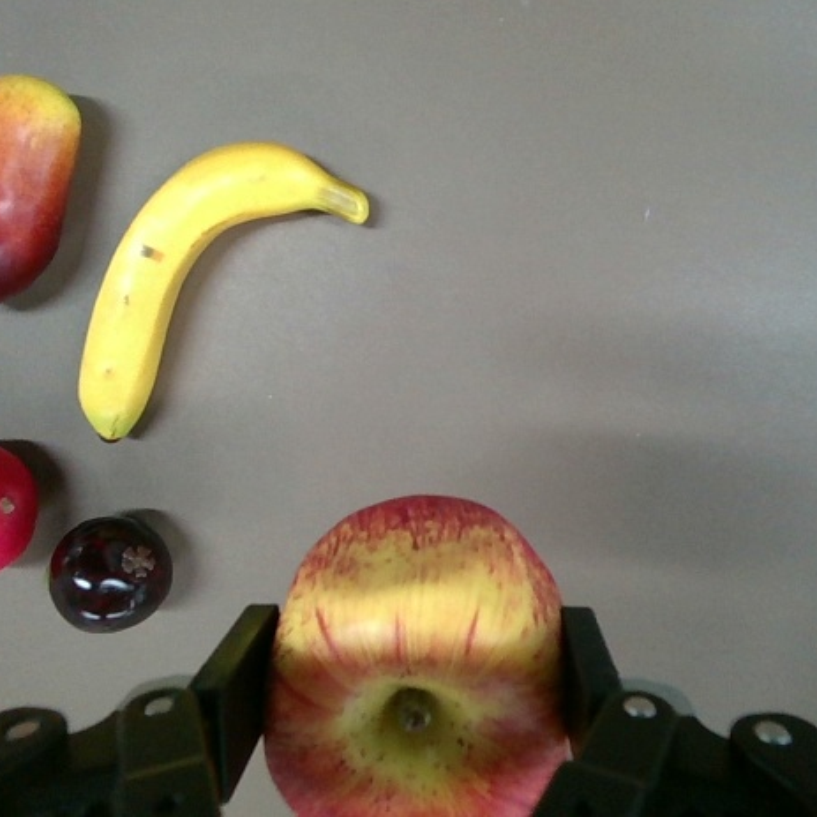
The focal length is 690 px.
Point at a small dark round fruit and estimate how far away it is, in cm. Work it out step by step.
Pixel: (112, 565)
Edge pixels: (111, 516), (111, 630)
Size in pixels = 630 - 516 = 114 px
True size ≈ 6.0 cm
Distance from the camera = focal length · true size / size in pixels = 690 · 6.0 / 114 = 36.3 cm
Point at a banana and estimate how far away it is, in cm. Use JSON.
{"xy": [237, 182], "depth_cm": 33.6}
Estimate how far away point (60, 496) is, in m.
0.394
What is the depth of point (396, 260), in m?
0.376
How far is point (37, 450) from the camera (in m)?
0.390
